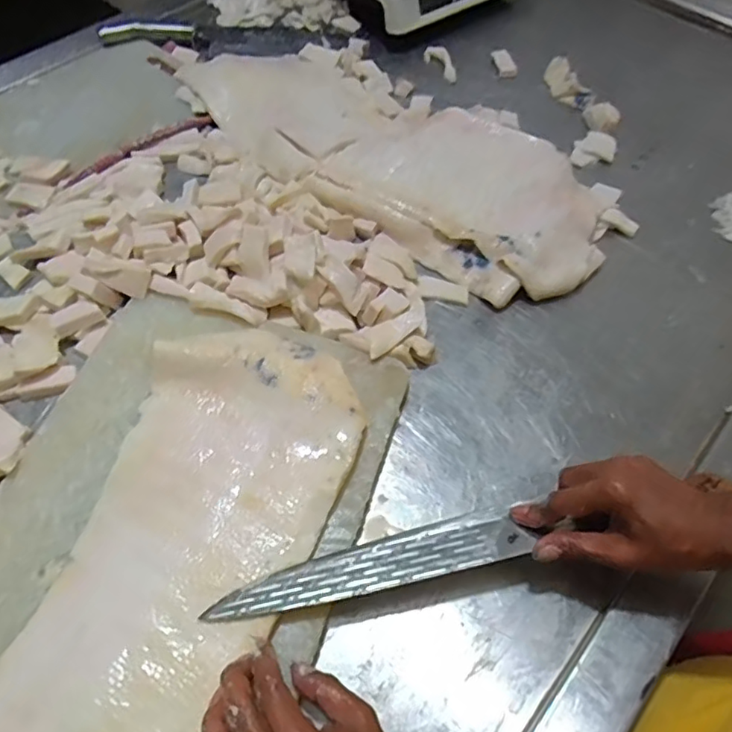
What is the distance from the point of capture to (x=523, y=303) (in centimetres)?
60.8

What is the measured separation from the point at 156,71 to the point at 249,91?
142 mm

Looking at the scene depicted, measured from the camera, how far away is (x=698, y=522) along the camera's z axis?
382 mm

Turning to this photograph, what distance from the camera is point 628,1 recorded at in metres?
0.950

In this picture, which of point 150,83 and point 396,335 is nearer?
point 396,335

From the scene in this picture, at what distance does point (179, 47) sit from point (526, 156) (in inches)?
21.44

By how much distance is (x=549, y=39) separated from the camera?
3.343 feet

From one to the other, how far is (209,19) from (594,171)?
63.9cm

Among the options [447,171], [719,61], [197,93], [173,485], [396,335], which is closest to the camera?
[173,485]

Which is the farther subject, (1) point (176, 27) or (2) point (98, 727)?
(1) point (176, 27)

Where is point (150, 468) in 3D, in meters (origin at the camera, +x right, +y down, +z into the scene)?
(-0.177, 0.084, 0.464)

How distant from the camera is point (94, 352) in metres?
0.547

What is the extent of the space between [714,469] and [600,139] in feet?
1.483

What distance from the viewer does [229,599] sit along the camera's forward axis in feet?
1.371

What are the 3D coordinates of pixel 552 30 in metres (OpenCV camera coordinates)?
(0.331, -0.595, 1.002)

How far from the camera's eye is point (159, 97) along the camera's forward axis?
762 millimetres

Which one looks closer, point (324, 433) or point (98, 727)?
point (98, 727)

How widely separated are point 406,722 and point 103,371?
39.5 cm

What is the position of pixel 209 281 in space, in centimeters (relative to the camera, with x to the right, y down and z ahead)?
(-15.9, -8.6, 57.7)

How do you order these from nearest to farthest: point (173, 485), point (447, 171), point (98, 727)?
point (98, 727) → point (173, 485) → point (447, 171)

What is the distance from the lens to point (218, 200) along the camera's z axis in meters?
0.652

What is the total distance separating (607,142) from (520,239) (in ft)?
0.839

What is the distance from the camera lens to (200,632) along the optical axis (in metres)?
0.407
